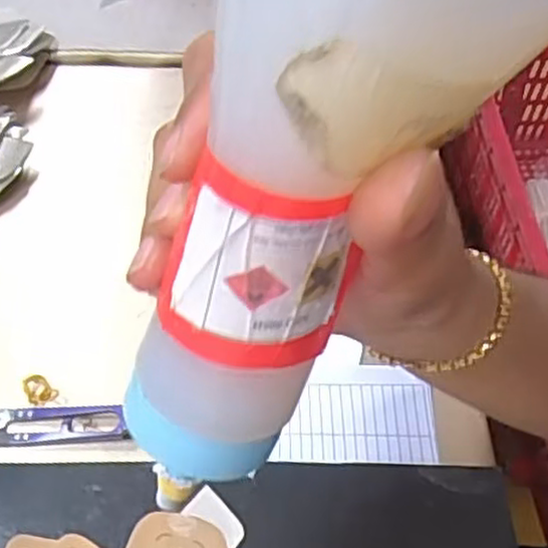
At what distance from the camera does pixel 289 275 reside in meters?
0.15

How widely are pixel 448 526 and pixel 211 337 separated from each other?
244 millimetres

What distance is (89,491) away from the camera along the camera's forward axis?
0.36 meters

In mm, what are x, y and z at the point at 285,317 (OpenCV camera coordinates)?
(2, 10, 163)

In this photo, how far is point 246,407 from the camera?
0.18 m

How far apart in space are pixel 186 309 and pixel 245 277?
18mm

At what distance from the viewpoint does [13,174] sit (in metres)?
0.50

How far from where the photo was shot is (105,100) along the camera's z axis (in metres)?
0.58

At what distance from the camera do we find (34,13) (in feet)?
2.08

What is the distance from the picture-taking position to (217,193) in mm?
147

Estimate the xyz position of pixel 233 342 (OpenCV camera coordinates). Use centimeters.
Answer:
(-0.9, 1.6, 16.4)

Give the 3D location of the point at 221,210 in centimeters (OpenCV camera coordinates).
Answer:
(-1.1, -1.3, 14.8)

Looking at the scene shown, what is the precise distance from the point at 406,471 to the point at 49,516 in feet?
0.59

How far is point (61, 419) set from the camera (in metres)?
0.40

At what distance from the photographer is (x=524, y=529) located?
74.1 cm

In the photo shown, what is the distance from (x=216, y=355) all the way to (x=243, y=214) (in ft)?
0.13
